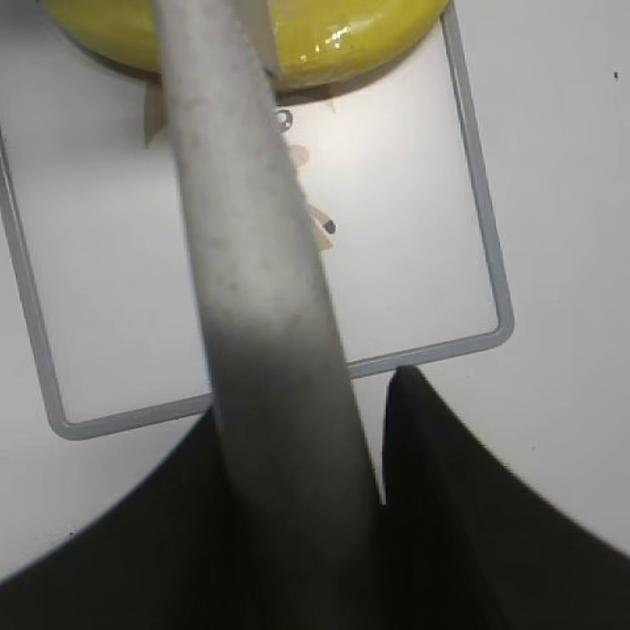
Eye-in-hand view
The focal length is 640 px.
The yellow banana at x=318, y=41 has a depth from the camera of 26.2 cm.
